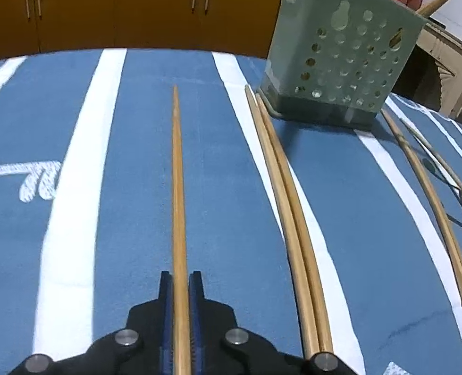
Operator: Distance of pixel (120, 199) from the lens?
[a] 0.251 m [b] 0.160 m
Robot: b
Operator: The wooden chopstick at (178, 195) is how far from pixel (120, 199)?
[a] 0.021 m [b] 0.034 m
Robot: b
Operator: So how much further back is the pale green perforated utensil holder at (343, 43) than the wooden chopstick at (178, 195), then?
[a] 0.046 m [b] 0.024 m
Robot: a
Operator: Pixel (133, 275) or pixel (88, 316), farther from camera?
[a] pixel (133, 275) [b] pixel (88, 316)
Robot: a
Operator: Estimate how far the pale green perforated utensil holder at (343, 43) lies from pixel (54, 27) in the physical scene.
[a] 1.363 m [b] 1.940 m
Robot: a
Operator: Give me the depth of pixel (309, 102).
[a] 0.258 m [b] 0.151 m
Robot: a
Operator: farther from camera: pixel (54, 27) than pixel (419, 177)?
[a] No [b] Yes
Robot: b
